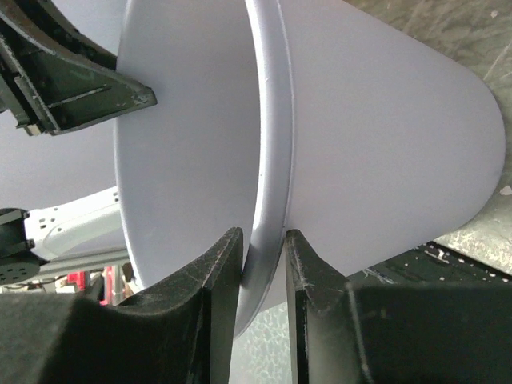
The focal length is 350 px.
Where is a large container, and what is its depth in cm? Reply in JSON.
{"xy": [320, 131], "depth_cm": 13.9}
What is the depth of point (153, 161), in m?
0.305
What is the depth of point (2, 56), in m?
0.243
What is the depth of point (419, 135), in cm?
19.1
